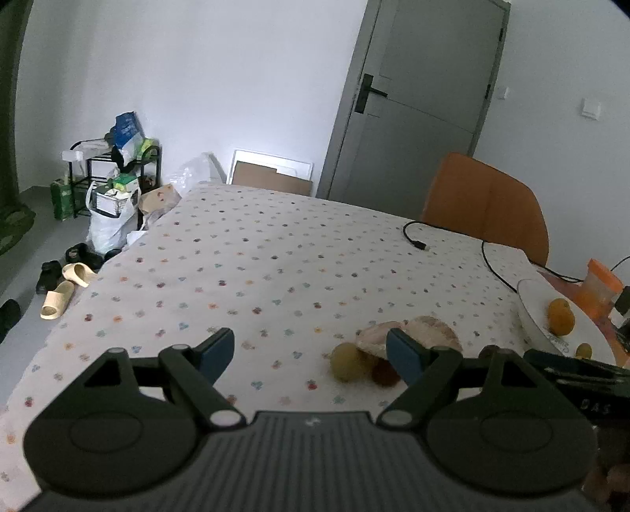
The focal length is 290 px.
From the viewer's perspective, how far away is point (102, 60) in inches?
44.50

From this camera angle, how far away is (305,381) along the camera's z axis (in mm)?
190

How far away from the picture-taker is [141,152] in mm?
1349

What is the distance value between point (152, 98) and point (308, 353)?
1.806 m

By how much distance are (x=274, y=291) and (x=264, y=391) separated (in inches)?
4.17

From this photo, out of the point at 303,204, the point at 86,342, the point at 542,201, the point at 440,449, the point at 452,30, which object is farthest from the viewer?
the point at 452,30

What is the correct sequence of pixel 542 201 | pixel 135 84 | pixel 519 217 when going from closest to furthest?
pixel 519 217, pixel 542 201, pixel 135 84

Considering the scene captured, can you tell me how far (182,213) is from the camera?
34.6cm

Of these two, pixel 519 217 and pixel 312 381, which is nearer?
pixel 312 381

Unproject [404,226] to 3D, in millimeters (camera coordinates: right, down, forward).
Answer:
(150, -62, 470)

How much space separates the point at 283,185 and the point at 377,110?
0.681m

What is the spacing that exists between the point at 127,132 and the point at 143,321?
1.590 m

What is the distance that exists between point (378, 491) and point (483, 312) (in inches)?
13.28

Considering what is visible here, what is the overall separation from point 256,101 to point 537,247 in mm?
1481

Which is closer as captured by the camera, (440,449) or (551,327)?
(440,449)

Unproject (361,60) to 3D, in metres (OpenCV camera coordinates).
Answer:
(0.253, -1.092, 1.279)

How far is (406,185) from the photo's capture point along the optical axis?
1.658 m

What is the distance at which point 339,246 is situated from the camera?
0.366 meters

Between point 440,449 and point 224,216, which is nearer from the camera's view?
point 440,449

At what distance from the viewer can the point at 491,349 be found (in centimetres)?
22.6

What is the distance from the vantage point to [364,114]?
4.740ft

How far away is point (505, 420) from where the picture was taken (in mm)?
50

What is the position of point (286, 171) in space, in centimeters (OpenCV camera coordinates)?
(-15.8, -52.3, 159.3)
